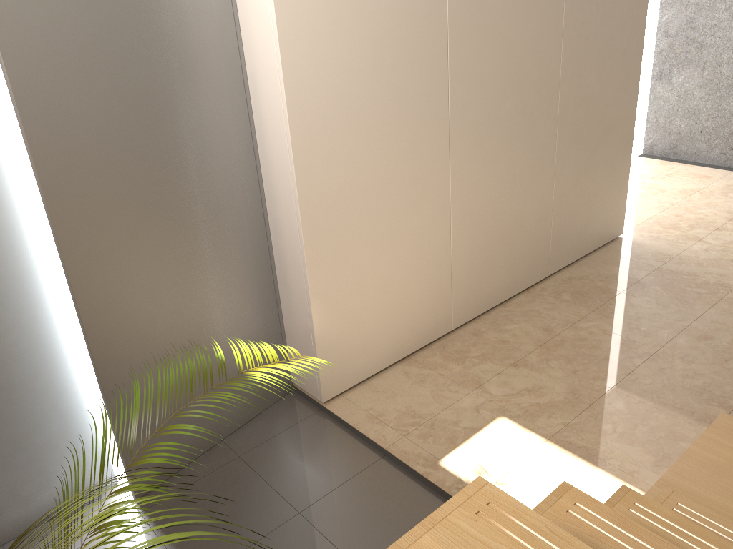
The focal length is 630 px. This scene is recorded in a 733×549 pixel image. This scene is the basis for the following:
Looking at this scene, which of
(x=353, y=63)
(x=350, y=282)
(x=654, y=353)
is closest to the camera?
(x=353, y=63)

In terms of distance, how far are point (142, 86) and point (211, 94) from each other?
10.2 inches

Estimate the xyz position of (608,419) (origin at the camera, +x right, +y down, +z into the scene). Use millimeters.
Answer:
(932, 560, 2441)

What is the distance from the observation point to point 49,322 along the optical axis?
79.8 inches

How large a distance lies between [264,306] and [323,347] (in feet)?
0.95

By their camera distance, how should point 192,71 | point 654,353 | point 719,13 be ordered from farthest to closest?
1. point 719,13
2. point 654,353
3. point 192,71

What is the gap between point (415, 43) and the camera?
7.94 feet

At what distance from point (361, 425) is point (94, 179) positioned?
4.40 ft

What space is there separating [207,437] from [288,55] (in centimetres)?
146

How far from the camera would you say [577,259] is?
3.75 metres

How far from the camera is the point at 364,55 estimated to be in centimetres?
228

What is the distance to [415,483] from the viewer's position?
2.25 meters

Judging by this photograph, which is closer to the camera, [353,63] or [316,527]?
[316,527]

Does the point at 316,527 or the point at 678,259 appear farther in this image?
the point at 678,259

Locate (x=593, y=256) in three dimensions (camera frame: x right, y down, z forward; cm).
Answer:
(135, -10, 377)

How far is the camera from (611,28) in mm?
3269

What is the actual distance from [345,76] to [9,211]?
3.83 feet

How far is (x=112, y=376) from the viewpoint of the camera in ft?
6.83

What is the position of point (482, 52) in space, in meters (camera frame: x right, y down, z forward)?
(0.49, -0.94, 2.68)

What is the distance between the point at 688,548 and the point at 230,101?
186 cm

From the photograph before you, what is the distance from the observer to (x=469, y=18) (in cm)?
257

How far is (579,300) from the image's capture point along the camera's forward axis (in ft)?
10.8
